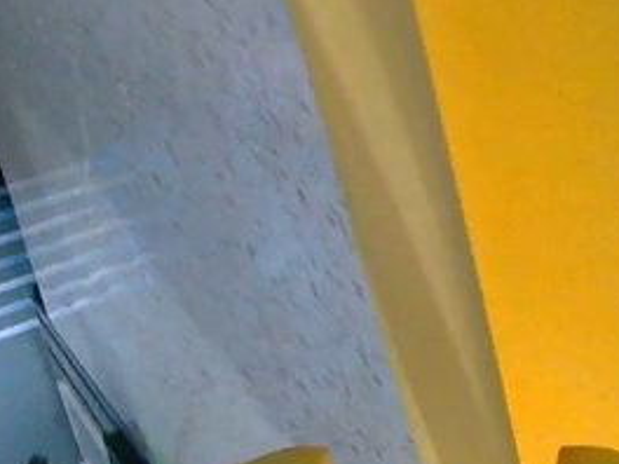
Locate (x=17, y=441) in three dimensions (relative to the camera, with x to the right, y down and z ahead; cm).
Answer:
(-23.2, 16.7, 79.1)

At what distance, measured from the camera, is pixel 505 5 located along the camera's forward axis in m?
0.100

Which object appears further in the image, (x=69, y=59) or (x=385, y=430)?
(x=69, y=59)

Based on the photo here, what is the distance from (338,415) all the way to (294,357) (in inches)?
0.86

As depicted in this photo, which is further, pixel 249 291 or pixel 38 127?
pixel 38 127

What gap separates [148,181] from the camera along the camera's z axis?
319mm

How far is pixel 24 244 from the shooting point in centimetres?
74.5

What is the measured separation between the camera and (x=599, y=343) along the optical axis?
0.357 feet

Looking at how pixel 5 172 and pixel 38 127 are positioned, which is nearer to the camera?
pixel 38 127

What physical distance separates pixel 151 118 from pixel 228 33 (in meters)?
0.085

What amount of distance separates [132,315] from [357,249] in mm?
255

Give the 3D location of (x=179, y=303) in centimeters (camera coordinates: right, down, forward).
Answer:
(-4.5, 2.5, 34.0)

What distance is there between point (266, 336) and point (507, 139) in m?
0.164

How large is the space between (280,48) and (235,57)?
26 millimetres

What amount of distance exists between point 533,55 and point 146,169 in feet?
0.759

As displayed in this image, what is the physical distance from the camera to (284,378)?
0.855 ft

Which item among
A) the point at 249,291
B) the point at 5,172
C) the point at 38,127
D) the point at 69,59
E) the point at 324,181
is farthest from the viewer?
the point at 5,172

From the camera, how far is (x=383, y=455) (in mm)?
215

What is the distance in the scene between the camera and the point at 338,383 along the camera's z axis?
224 millimetres

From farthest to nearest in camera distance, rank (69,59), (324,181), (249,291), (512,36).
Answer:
1. (69,59)
2. (249,291)
3. (324,181)
4. (512,36)

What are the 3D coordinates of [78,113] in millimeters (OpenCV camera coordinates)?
(-92, -49, 383)

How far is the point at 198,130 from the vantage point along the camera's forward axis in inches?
10.00

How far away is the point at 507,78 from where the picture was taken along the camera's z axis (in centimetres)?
10.4
